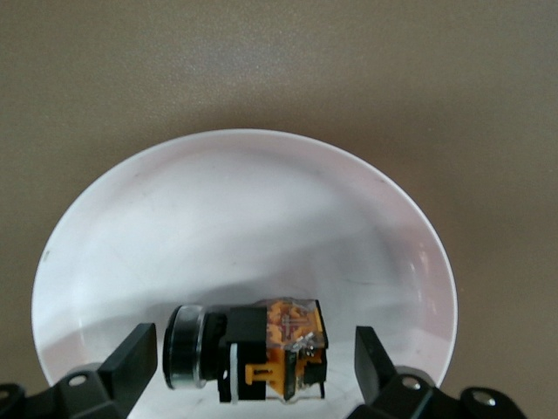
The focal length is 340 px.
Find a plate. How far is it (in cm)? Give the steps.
Location: (229, 216)
Edge pixels: (37, 274), (451, 274)
Span in pixels = 451 - 37 = 414 px
Real span ≈ 16.9 cm
Depth = focal length * real span / span in pixels = 340 * 16.9 / 414 = 13.9 cm
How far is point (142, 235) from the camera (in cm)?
14.9
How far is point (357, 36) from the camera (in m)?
0.13
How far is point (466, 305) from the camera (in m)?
0.17
